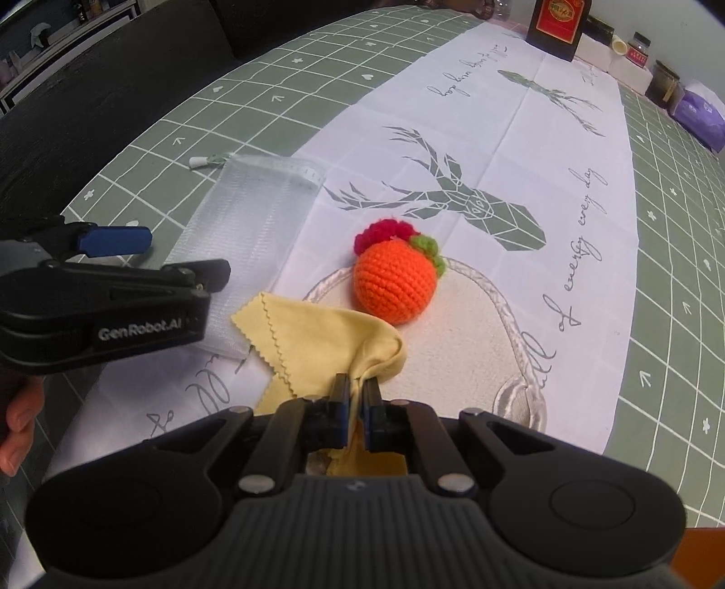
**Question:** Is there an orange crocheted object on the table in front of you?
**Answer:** Yes, there is one.

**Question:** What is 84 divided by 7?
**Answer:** It is 12.

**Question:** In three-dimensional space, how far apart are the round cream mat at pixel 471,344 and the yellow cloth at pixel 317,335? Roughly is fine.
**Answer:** Just about 84 mm.

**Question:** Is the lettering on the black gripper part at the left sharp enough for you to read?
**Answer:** Yes, the lettering on that part is clear enough to read.

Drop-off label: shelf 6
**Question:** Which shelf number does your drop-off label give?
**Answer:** The label gives shelf 6.

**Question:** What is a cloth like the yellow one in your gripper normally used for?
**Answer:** Wiping and cleaning surfaces

